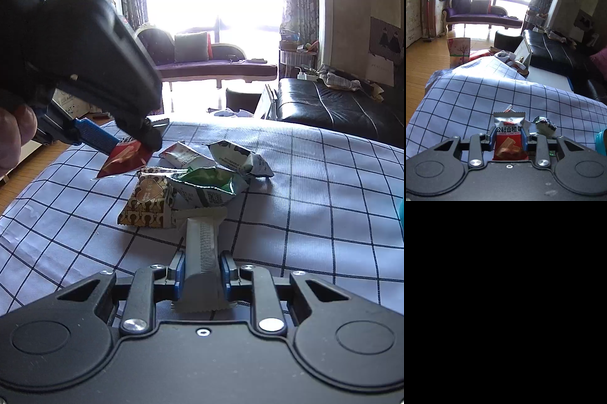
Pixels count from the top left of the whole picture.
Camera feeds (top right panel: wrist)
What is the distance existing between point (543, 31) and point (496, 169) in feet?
6.624

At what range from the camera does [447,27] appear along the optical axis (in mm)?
1758

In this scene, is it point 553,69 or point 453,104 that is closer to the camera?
point 453,104

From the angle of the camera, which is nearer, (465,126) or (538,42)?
(465,126)

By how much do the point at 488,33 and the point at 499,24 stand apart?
363mm

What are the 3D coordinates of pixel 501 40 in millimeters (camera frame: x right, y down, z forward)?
(-75, -792, 1377)

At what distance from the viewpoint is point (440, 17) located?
1553 mm

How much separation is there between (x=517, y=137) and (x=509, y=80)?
0.182 metres

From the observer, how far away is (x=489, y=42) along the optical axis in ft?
5.826

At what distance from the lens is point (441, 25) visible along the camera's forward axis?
5.523 feet

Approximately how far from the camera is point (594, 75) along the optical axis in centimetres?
99.4

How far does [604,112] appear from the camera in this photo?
0.305 meters

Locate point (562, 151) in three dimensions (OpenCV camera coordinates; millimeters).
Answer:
(40, 37, 71)

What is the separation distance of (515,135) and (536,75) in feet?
2.634

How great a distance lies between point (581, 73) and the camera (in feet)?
3.178

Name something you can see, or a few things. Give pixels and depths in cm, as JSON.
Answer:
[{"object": "checked cloth", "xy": [461, 100], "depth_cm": 23.9}, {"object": "red-and-silver snack packet", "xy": [509, 131], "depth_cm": 14.1}]

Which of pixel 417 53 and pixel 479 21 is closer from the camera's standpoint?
pixel 417 53

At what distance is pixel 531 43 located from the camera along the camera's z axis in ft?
3.694
